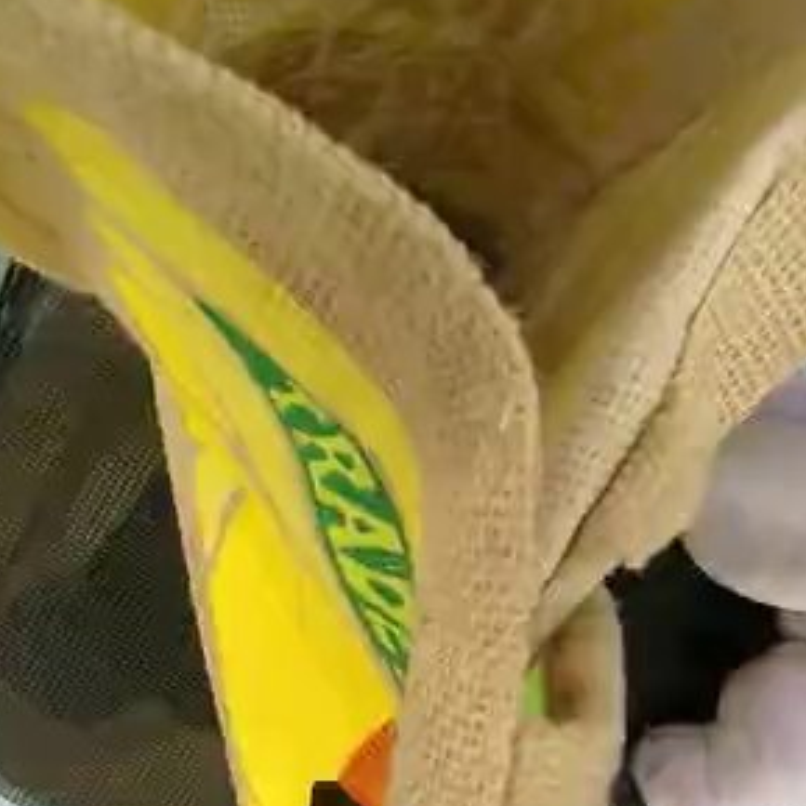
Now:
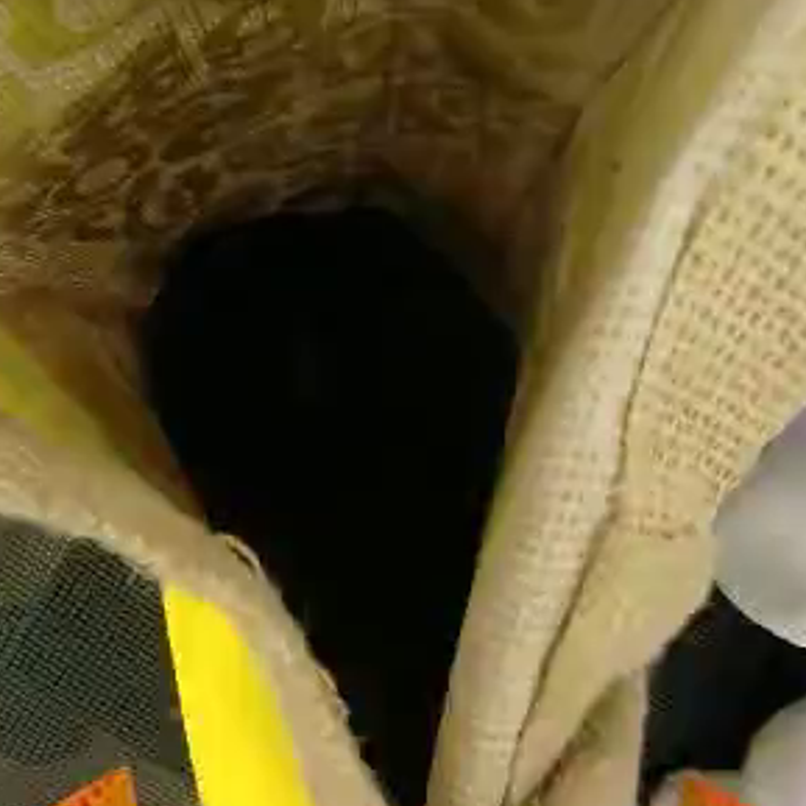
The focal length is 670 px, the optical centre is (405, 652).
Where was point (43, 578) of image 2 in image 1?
[86, 553]
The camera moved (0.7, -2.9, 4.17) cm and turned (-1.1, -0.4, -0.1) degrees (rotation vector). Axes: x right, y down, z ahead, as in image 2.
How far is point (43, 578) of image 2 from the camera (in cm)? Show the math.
Same point in image 1: (86, 553)
Lens distortion: small
Corrected for the turn = (86, 553) rotated by (1.1, 0.4, 0.1) degrees = (91, 540)
Disparity in x = 91 − 43 = 48 px
Pixels from centre = 91 − 405 = -314 px
Depth = (focal length × move right − pixels from centre × move ahead) / disparity = (670 × 0.7 − (-314) × 4.17) / 48 = (469 − (-1309.38)) / 48 = 1778.38 / 48 = 37.0 cm
